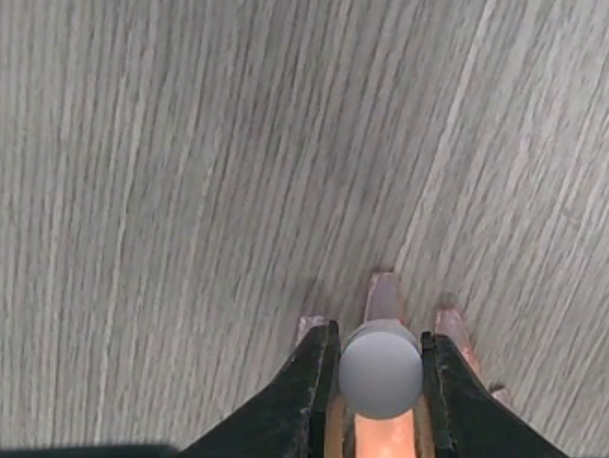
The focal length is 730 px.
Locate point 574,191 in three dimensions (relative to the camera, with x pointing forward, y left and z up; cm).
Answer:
(16.9, -6.5, 0.9)

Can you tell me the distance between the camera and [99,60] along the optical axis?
6.88 inches

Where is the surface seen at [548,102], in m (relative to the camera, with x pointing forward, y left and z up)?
(0.162, -0.056, 0.029)

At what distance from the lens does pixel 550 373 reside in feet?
0.623

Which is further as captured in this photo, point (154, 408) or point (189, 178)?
point (154, 408)

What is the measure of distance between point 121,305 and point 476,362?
96 millimetres

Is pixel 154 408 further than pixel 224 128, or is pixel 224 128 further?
pixel 154 408

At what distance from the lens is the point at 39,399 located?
0.713 ft

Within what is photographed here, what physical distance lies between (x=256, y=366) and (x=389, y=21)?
99 millimetres

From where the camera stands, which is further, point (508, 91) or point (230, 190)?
point (230, 190)

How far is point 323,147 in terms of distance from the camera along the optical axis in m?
0.175

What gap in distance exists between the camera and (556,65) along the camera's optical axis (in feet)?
0.519

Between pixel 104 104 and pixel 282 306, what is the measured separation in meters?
0.066

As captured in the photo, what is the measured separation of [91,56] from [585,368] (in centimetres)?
14.7

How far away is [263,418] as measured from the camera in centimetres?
9.7

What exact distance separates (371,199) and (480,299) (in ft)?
0.129

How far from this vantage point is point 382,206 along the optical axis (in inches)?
7.02

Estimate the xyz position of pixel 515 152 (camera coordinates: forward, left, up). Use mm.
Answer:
(168, -50, 18)

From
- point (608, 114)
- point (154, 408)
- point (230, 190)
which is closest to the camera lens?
point (608, 114)

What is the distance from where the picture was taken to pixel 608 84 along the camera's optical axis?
15.8cm

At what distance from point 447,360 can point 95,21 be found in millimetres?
110

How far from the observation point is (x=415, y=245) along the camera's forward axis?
181 millimetres

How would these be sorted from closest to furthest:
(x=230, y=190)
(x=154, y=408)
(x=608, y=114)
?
1. (x=608, y=114)
2. (x=230, y=190)
3. (x=154, y=408)
